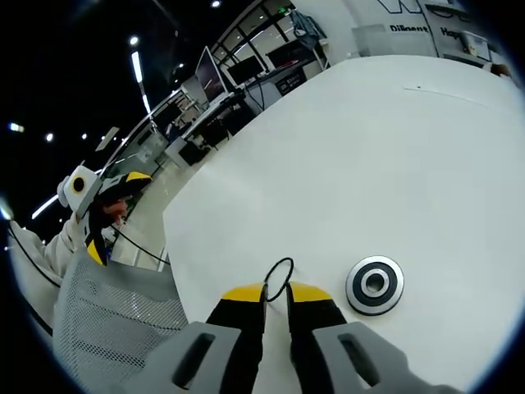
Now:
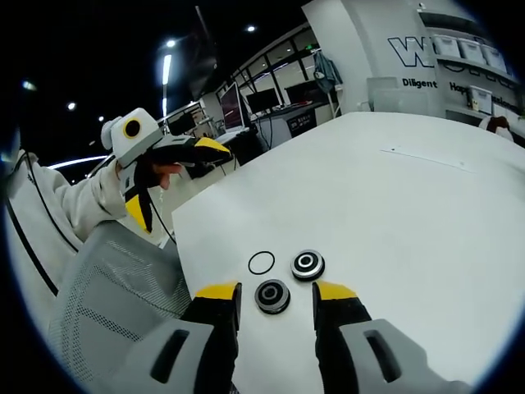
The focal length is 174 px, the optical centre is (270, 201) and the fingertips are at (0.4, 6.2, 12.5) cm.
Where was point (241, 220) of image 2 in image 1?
[244, 197]
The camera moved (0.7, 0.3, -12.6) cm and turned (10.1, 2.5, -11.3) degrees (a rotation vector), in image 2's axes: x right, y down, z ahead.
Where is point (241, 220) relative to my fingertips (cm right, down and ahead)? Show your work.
In image 1: (244, 197)
Lens distortion: small
With the camera's turn undone = (244, 197) rotated by (-10.1, -2.5, 11.3) degrees = (234, 222)
Shift in x = 234 - 241 = -7 px, too small to triangulate
Estimated depth: about 36.9 cm
Right of the camera = (x - centre x) * depth / focal length = (241 - 270) * 36.9 / 174 = -6.1 cm
Down from the camera = (y - centre y) * depth / focal length = (220 - 201) * 36.9 / 174 = 4.0 cm
Offset = (right, down, depth) - fingertips = (-6.1, 4.0, 36.9) - (0.4, 6.2, 12.5) = (-6.5, -2.2, 24.4) cm
Would the fingertips close on that exact spot? no
